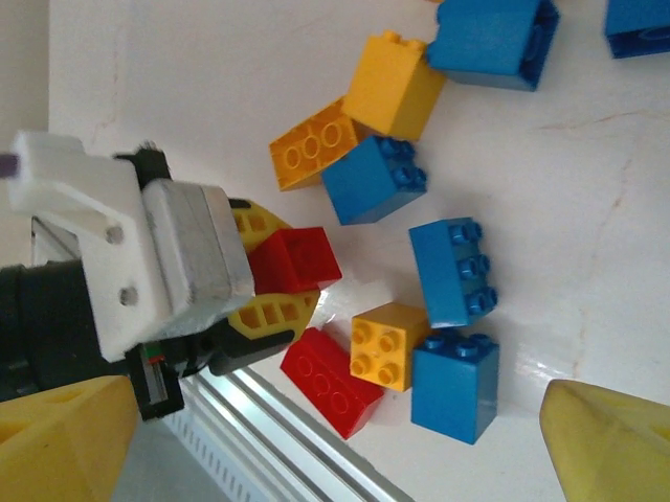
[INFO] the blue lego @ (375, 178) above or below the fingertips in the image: Above
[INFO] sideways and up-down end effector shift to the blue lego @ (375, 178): Right by 0.7 inches, then up by 0.5 inches
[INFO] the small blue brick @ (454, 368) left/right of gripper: Right
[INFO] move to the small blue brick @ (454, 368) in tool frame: Right by 2.1 inches, then down by 2.3 inches, then forward by 2.8 inches
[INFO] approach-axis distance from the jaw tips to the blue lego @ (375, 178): 5.0 inches
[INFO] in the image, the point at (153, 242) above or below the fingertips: Above
